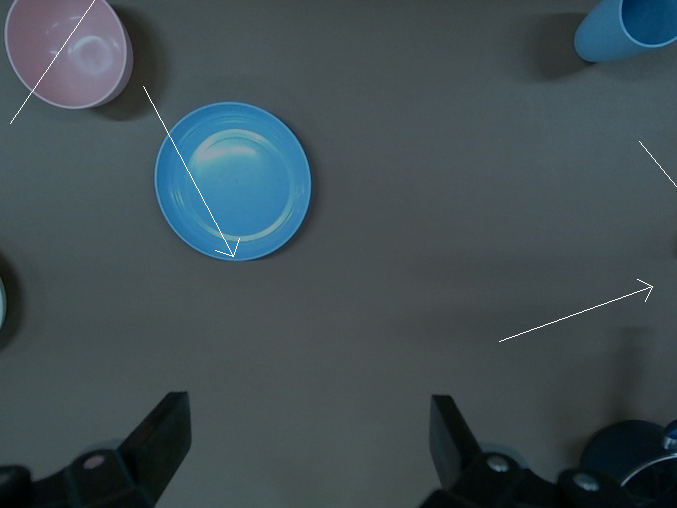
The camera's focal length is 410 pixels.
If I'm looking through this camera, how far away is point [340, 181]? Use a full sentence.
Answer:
Point [340, 181] appears at a camera distance of 0.537 m.
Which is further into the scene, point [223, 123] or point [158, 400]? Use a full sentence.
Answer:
Of point [223, 123] and point [158, 400], the more remote from the camera is point [158, 400].
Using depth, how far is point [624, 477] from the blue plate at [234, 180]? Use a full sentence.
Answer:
Point [624, 477] and the blue plate at [234, 180] sit about 0.638 m from each other.
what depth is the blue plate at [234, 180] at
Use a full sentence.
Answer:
From the look of it, the blue plate at [234, 180] is 0.534 m from the camera.
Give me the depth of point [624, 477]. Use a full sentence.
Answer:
Along the camera's viewing axis, point [624, 477] is 0.527 m out.
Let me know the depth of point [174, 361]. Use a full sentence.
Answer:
The z-distance from the camera to point [174, 361] is 0.587 m.
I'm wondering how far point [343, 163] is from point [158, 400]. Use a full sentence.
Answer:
A straight line from point [158, 400] to point [343, 163] would be 0.436 m long.
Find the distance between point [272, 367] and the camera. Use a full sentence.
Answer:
Seen from the camera, point [272, 367] lies at a depth of 0.588 m.
